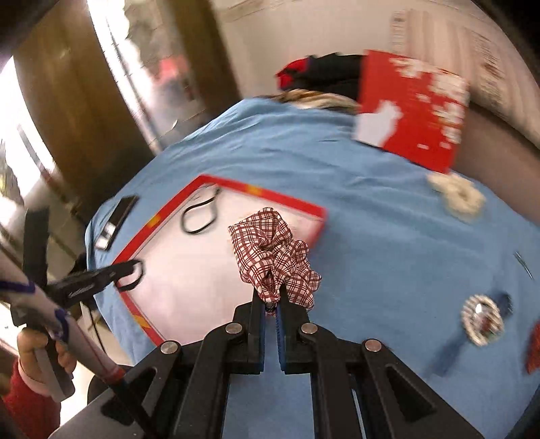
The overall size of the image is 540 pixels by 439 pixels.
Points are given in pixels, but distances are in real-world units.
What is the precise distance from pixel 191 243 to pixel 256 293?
221 millimetres

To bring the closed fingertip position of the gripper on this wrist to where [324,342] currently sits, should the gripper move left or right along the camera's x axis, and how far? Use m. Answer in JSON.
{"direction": "right", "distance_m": 0.020}

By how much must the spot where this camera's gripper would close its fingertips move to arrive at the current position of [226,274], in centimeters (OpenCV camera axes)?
(-5.2, 1.6, 12.8)

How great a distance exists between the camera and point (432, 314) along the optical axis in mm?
173

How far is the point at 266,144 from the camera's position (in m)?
0.460

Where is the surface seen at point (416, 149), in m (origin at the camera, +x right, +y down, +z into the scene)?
(0.309, -0.172, 0.320)

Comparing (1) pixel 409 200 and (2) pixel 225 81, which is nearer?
(1) pixel 409 200

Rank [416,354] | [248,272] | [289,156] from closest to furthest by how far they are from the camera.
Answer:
1. [248,272]
2. [416,354]
3. [289,156]

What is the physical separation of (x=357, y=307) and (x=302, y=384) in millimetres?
104

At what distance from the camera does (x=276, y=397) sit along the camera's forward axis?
0.160 metres

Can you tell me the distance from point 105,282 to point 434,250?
0.396m

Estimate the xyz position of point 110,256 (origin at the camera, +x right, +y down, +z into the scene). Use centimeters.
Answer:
(-32.2, 4.8, 33.7)

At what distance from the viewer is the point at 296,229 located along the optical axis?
0.281m

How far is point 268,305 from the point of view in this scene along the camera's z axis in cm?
10.5

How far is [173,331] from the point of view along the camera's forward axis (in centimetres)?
21.9

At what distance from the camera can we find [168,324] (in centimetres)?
22.5

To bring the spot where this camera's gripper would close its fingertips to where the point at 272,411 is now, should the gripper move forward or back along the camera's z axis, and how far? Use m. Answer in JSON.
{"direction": "forward", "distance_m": 0.021}

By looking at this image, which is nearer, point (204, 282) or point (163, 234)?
point (204, 282)

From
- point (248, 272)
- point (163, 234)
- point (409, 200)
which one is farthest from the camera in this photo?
point (163, 234)

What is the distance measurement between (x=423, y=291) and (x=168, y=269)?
1.139 ft

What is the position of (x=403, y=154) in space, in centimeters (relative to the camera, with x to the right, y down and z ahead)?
(28.8, -16.7, 34.6)

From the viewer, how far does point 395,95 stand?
0.292m

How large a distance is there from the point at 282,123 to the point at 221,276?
443mm

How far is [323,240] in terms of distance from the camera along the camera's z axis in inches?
10.63

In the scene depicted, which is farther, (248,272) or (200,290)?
(200,290)

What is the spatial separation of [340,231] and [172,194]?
34.1cm

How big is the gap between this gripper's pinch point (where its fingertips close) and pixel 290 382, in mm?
122
